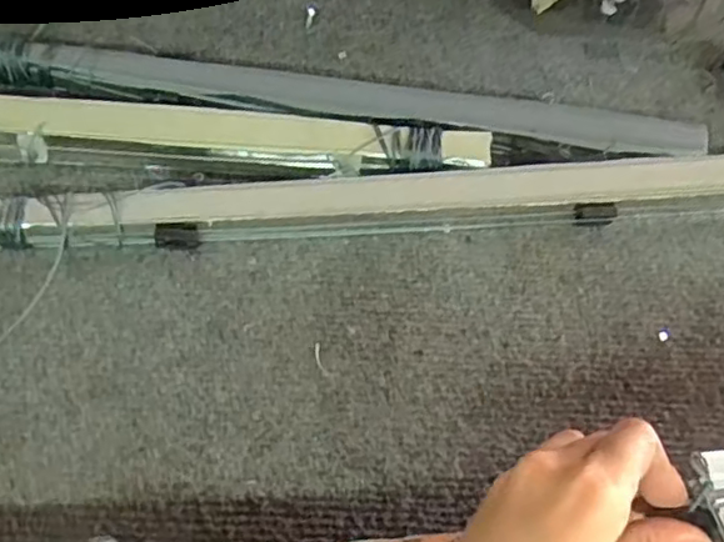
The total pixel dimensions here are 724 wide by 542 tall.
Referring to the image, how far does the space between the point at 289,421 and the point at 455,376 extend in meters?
0.08

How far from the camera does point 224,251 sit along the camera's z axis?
1.201 ft

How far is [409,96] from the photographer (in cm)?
40.0

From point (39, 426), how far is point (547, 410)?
226mm

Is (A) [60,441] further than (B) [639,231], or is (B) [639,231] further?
(B) [639,231]

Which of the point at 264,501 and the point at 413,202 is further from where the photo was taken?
the point at 413,202

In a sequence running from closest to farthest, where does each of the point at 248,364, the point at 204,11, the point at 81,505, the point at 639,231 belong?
the point at 81,505
the point at 248,364
the point at 639,231
the point at 204,11

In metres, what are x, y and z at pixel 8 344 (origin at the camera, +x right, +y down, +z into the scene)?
(-0.163, 0.034, 0.337)

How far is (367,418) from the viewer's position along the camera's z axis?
32.4cm

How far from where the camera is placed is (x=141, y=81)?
39.8 centimetres

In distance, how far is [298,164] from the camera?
15.27 inches

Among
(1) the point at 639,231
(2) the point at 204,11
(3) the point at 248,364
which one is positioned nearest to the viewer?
(3) the point at 248,364

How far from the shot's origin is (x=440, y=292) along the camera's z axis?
35.9cm

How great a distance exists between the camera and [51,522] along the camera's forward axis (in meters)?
0.30

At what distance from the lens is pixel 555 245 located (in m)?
0.38

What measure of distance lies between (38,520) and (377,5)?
1.151 ft

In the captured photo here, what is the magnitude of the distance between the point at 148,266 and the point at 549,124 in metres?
0.23

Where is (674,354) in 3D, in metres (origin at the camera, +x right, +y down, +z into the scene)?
(0.152, 0.040, 0.344)

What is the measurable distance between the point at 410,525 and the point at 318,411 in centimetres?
6.4

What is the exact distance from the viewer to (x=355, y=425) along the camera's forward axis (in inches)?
12.68

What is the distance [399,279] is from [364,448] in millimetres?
89

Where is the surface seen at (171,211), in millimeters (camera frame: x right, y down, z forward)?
(-93, -29, 353)

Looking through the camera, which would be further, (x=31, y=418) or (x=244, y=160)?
(x=244, y=160)
